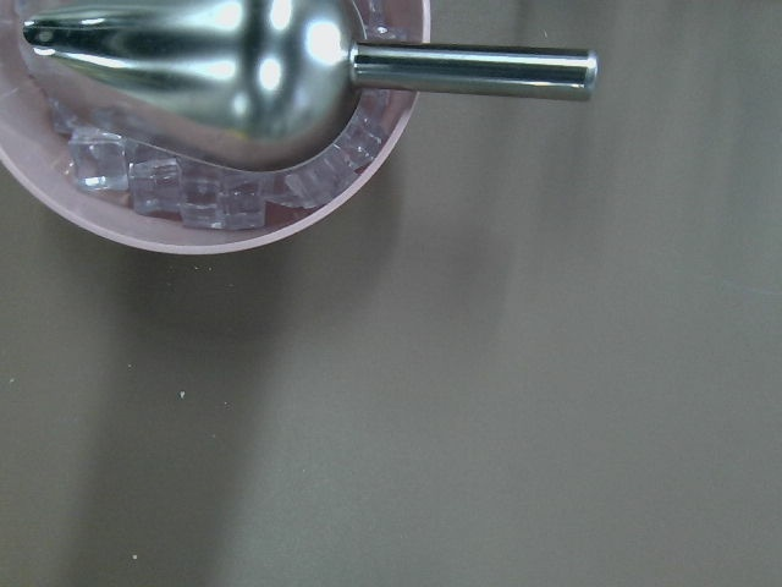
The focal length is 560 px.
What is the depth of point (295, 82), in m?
0.228
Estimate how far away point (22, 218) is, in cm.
32.9
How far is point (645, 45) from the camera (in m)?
0.346
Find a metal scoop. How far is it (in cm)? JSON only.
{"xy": [242, 84], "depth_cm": 22.9}
